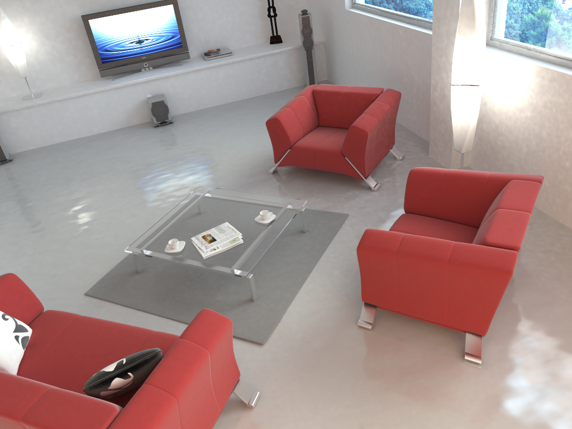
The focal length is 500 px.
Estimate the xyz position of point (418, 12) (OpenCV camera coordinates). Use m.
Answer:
(1.45, -2.20, 5.40)

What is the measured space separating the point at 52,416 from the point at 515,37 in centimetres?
429

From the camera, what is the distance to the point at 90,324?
10.4ft

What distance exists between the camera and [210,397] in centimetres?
268

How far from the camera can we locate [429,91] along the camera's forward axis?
540 centimetres

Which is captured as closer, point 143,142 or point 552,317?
point 552,317

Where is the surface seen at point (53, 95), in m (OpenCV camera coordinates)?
(-3.30, -1.68, 7.02)

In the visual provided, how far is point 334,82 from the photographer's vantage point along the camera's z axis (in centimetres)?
791

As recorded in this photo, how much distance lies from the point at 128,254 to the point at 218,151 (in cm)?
217

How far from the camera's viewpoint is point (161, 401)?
2.23 metres

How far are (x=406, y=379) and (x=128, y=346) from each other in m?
1.68

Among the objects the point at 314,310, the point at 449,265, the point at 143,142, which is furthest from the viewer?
the point at 143,142

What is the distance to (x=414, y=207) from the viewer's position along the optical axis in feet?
12.4

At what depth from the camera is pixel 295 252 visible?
4.21 metres

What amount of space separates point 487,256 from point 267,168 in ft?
10.7

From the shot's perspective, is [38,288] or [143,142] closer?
[38,288]

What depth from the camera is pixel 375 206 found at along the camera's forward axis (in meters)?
4.67

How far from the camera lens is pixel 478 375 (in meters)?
2.94

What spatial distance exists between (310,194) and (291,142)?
0.59m

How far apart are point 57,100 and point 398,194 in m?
4.99

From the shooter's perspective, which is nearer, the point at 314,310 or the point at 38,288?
the point at 314,310

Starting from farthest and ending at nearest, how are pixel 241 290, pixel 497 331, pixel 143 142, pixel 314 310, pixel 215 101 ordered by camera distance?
pixel 215 101, pixel 143 142, pixel 241 290, pixel 314 310, pixel 497 331

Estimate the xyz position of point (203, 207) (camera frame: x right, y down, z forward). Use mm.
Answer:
(-746, -63, 4485)
